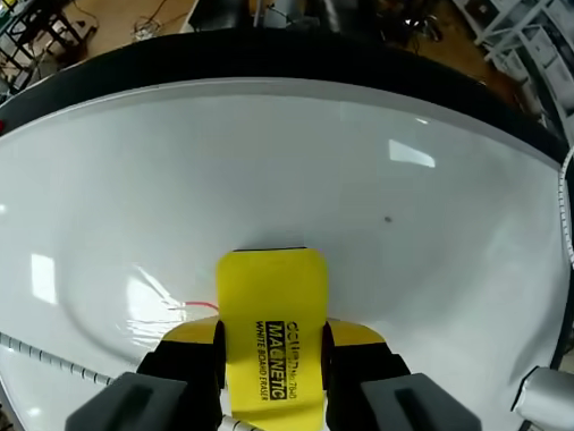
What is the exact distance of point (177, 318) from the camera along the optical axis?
0.395ft

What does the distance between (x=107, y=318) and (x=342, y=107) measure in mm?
211

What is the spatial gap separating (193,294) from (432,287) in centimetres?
15.1

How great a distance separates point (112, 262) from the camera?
12.1 centimetres

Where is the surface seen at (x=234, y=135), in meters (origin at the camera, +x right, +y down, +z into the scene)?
(-0.031, -0.048, 0.136)

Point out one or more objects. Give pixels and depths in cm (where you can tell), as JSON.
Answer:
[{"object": "eraser", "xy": [270, 354], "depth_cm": 8.8}, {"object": "coiled cable", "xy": [42, 358]}, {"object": "whiteboard", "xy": [246, 167], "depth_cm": 13.4}]

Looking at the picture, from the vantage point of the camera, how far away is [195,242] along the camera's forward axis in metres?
0.13

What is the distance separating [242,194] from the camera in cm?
13.2

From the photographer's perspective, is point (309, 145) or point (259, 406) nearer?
point (259, 406)

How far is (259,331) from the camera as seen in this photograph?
0.09 metres

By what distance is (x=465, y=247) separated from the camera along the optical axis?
13.8 centimetres

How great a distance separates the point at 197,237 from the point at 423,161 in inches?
6.04

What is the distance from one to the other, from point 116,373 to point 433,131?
29.4 cm

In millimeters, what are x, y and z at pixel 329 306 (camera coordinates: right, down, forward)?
(25, 52, 128)

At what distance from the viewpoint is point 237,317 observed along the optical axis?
90 millimetres

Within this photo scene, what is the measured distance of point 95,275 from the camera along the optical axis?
4.67 inches

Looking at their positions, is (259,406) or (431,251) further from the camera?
(431,251)
